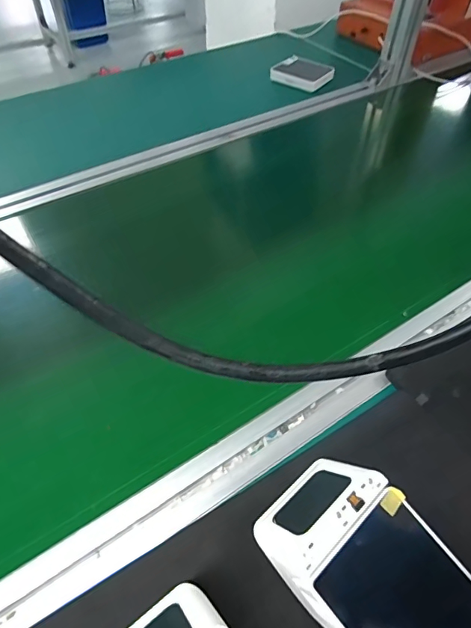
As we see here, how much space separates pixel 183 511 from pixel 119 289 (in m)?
2.57

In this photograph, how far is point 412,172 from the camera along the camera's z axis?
1145 millimetres

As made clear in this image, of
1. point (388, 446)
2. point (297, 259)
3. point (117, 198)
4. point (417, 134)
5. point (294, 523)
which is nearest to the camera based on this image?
point (294, 523)

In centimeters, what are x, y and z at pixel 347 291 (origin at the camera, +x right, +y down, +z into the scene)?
(35.9, -7.1, 138.1)

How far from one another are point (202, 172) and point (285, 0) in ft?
3.54

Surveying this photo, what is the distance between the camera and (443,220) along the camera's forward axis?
1177 mm

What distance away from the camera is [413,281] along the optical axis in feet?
4.00

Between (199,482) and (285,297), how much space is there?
1.24 m

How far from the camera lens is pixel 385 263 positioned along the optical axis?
1.25m

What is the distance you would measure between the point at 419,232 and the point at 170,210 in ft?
5.92

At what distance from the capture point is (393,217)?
119.3 centimetres

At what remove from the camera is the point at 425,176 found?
1.15 meters

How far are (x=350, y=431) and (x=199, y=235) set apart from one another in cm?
248.1

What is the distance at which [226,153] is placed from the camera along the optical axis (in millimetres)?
2424

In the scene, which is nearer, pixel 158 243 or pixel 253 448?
pixel 253 448

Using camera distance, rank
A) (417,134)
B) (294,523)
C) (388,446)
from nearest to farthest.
(294,523)
(388,446)
(417,134)

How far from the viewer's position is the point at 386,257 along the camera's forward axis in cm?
124.1

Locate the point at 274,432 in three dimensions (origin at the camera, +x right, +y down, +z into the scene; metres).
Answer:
(0.034, 0.104, 0.379)

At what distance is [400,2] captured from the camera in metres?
0.73

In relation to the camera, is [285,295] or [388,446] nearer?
[388,446]

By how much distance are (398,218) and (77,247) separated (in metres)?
2.02

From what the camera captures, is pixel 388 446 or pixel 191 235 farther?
pixel 191 235

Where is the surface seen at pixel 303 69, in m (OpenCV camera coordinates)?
(0.132, -0.469, 0.828)
